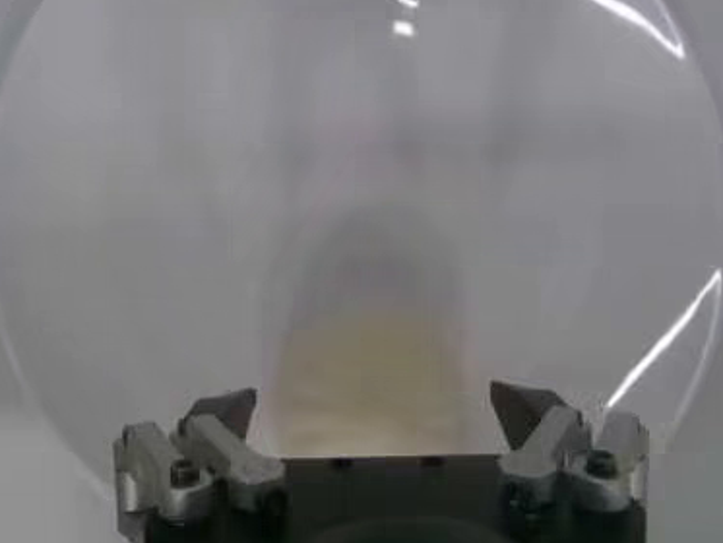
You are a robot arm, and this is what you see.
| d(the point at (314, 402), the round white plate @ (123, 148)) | 14 centimeters |
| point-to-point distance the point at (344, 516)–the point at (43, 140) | 20 centimeters |
